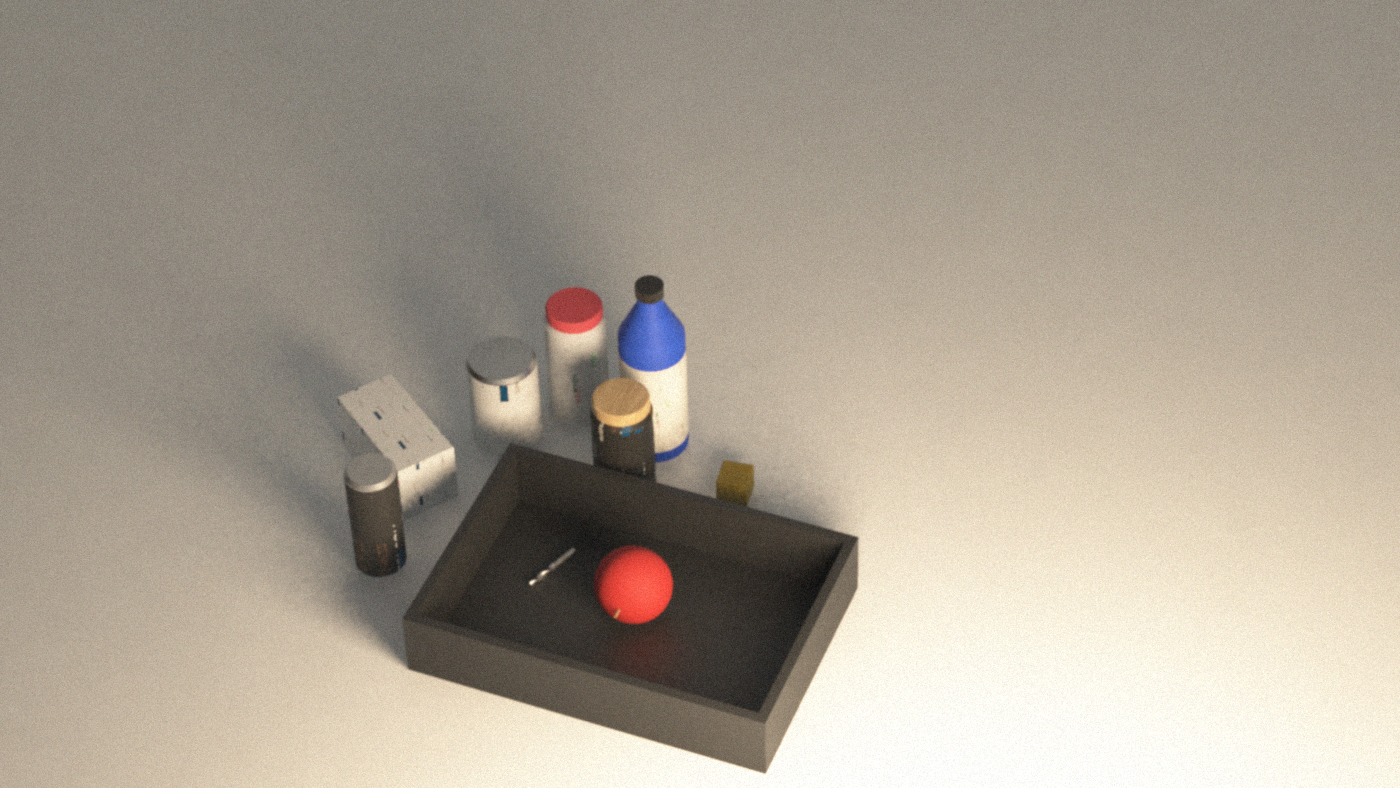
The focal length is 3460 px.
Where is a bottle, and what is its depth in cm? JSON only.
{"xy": [657, 363], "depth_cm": 353.0}
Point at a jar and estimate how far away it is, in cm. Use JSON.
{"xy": [575, 353], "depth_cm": 358.8}
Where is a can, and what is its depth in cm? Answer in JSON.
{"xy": [375, 515], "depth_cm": 345.1}
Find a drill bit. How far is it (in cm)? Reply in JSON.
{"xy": [553, 565], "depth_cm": 351.6}
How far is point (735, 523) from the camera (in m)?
3.48
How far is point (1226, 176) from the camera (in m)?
3.94
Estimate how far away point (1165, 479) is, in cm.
359.5
